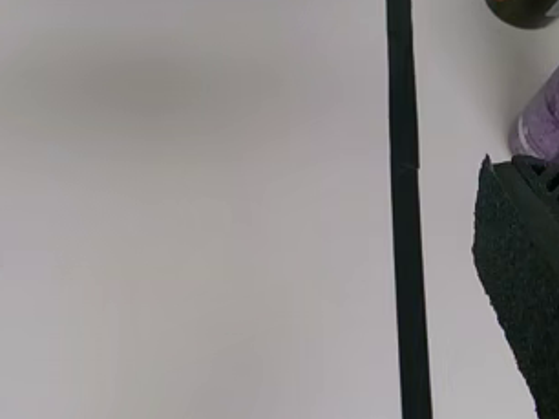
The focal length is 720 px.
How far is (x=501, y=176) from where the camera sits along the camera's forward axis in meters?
0.10

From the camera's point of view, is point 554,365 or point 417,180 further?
point 417,180

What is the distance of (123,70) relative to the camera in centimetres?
48.5

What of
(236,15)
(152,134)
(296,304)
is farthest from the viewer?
(236,15)

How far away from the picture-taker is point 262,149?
1.552ft

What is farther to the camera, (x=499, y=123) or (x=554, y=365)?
(x=499, y=123)

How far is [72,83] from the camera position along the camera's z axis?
47.9 cm

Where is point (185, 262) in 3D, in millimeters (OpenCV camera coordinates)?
(-57, 31, 444)

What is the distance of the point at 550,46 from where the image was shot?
0.52 meters

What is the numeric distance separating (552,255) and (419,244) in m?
0.38

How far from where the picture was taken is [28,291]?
0.43m

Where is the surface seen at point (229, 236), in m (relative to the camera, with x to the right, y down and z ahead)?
(-0.031, 0.016, 0.451)

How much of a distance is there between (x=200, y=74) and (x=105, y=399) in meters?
0.22

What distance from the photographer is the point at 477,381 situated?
0.43 m

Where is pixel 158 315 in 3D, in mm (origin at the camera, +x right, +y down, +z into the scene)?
(-72, 61, 433)

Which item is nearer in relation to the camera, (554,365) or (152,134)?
(554,365)

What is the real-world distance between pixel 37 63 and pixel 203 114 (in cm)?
12.0

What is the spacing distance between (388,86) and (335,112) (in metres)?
0.04

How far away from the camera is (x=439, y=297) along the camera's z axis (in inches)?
17.66

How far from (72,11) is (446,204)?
0.29 meters

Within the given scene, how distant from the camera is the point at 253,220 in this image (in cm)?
45.6

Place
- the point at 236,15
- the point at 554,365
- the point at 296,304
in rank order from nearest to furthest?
the point at 554,365
the point at 296,304
the point at 236,15

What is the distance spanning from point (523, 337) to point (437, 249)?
36.8cm
